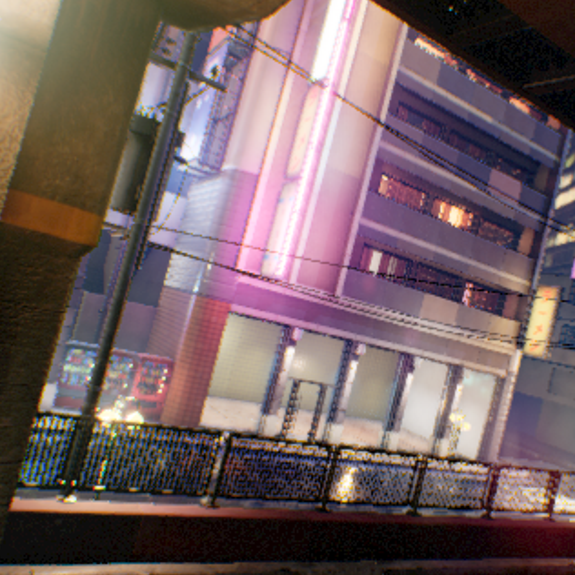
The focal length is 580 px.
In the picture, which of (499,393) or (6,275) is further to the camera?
(499,393)

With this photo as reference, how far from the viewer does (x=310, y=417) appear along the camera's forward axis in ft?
93.3

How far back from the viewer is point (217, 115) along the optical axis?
24446mm

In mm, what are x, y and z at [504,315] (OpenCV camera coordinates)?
(10956, 1429, 27739)

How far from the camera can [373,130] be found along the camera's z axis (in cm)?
2268

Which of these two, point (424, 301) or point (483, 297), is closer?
point (424, 301)

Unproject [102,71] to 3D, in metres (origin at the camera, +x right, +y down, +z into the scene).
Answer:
(-1.82, -2.20, 6.48)

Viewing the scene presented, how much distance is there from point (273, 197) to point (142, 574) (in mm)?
14398

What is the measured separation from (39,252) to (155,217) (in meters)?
3.83

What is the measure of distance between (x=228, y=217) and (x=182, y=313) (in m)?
3.85

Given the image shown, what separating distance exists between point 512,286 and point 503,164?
6210mm

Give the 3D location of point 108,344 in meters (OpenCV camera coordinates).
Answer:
(-2.71, 0.92, 9.75)

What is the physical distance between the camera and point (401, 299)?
23.6 m

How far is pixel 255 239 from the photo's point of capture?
21.1 m

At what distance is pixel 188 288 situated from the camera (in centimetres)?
2193

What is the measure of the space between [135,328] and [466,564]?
16629 millimetres

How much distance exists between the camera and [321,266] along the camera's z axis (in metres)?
22.2

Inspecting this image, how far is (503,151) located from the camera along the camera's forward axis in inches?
1068

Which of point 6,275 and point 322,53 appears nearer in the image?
point 6,275

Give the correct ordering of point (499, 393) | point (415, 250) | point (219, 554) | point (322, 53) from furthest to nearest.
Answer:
point (499, 393)
point (415, 250)
point (322, 53)
point (219, 554)

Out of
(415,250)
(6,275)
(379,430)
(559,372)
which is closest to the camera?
(6,275)

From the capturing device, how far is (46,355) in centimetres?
656

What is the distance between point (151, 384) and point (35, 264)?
15207 millimetres
